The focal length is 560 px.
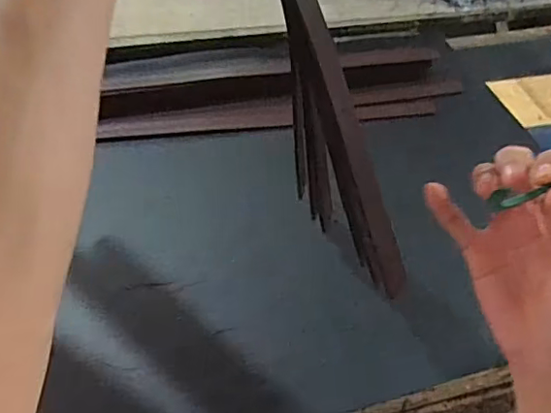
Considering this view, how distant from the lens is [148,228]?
2.791 ft

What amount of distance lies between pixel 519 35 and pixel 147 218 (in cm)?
92.4

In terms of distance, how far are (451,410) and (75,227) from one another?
53.6 centimetres

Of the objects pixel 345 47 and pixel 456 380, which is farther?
pixel 345 47

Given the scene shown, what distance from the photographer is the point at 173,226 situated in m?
0.85

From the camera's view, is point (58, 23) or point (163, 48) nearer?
point (58, 23)

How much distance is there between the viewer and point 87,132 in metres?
0.28

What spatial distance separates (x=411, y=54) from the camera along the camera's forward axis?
1110 mm

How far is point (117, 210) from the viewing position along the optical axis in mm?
887

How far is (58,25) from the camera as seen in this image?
267mm

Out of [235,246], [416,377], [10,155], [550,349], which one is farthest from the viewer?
[235,246]

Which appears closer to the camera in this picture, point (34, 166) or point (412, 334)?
point (34, 166)

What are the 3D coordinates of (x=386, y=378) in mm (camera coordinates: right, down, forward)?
(131, 200, 653)

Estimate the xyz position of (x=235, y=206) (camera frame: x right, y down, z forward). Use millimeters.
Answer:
(-58, 0, 897)

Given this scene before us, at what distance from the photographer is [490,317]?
0.34m

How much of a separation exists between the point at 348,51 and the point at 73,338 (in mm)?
738

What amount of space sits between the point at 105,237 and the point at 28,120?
0.59 m

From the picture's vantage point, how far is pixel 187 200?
0.92 metres

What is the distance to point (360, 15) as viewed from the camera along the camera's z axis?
50.45 inches

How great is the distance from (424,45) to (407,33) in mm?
58

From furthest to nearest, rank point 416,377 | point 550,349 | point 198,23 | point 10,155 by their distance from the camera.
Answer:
point 198,23 → point 416,377 → point 550,349 → point 10,155

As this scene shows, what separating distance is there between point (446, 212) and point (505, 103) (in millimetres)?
777

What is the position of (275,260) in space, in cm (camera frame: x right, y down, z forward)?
(0.4, 7.2, 77.7)
